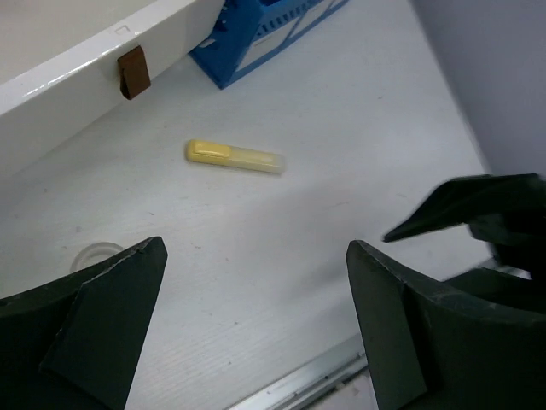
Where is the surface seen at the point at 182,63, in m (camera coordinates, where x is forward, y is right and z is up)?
(0.398, -0.101, 0.173)

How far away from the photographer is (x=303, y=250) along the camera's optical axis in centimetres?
40.2

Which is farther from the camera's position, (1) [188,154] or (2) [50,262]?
(1) [188,154]

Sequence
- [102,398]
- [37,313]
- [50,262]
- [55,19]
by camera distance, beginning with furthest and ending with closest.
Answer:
[55,19] → [50,262] → [102,398] → [37,313]

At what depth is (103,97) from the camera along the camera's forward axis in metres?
0.244

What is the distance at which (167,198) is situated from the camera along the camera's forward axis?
34.8 centimetres

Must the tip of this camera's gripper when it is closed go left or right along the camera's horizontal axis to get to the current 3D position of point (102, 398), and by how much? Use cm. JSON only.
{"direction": "left", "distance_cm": 4.2}

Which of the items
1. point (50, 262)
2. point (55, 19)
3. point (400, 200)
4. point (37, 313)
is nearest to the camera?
point (37, 313)

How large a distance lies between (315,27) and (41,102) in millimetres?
445

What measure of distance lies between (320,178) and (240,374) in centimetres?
25.3

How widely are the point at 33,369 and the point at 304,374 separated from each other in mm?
342

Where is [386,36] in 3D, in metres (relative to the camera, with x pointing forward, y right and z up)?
(0.596, 0.215, 0.308)

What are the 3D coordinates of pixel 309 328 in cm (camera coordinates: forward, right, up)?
(37.8, 4.8, -13.6)

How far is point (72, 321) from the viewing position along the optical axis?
8.1cm

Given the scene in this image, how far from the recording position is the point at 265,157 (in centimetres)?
40.3

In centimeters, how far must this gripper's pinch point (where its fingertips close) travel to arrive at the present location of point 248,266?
22.3

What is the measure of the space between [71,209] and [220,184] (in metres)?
0.150

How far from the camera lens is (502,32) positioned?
59.2 cm

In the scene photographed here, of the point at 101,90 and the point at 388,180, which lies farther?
the point at 388,180

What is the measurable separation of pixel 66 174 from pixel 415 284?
0.323 meters

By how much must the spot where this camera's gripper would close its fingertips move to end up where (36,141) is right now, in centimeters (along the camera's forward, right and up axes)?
(7.3, -14.9, 6.2)

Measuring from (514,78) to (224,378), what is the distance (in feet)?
2.236

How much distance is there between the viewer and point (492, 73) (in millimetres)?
618

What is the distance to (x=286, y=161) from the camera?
0.426 m

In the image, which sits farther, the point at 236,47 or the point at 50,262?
the point at 236,47

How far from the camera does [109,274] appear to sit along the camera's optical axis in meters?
0.100

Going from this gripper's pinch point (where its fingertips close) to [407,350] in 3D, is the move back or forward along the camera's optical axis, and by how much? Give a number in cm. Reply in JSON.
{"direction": "back", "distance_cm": 6.4}
